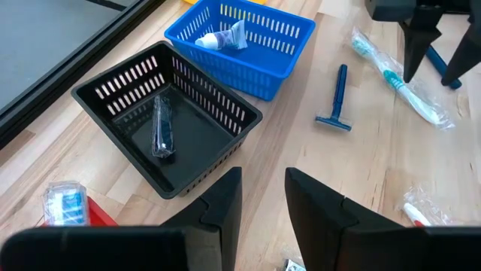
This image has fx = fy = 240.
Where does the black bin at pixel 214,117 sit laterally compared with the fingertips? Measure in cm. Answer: left: 4.3
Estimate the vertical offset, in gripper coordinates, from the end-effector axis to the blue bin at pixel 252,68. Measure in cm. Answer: up: 3.6
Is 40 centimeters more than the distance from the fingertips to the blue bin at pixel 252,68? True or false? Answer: true
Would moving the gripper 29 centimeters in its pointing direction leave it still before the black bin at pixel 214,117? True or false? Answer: false
